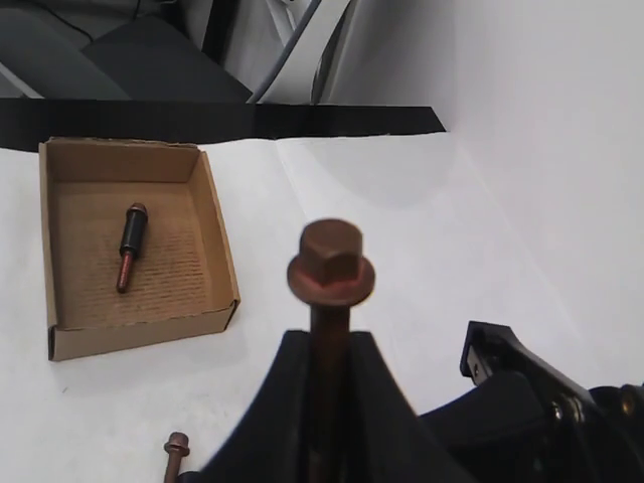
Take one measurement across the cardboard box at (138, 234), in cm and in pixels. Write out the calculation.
Real size ≈ 16.4 cm
Endpoints: (134, 141), (144, 344)
Size in the image = √((144 - 134)² + (344 - 141)²) = 203 px
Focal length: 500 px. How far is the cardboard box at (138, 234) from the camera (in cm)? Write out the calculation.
Depth = focal length × real size / size in the image = 500 × 16.4 / 203 = 40.4 cm
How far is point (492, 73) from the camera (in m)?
0.590
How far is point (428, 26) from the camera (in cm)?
67.1
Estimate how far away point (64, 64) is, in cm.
56.5
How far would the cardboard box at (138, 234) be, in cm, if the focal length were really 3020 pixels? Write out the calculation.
Depth = focal length × real size / size in the image = 3020 × 16.4 / 203 = 244.0 cm
